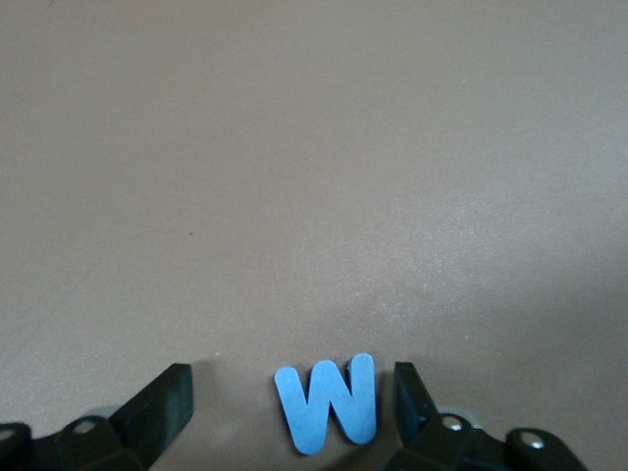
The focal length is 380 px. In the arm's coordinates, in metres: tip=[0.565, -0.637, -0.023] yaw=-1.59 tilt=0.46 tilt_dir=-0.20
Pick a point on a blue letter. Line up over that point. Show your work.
Blue letter: pixel (354, 407)
Where the gripper would land: (293, 383)
Error right in the image ≈ 0.022 m
Error up in the image ≈ -0.009 m
Image right, in the arm's axes = (cos(yaw), sin(yaw)) = (cos(-1.59), sin(-1.59)) = (-0.019, -1.000)
Image up, in the arm's axes = (-sin(yaw), cos(yaw)) = (1.000, -0.019)
Move = error right · image right + error up · image up = 0.022 · (-0.019, -1.000) + (-0.009) · (1.000, -0.019) = (-0.009, -0.022) m
Target = tip + move = (0.565, -0.637) + (-0.009, -0.022) = (0.556, -0.659) m
Distance to move = √((-0.009)² + (-0.022)²) = 0.024 m
Lined up before the move (within 0.02 m)? 0.024 ≥ 0.02, so no
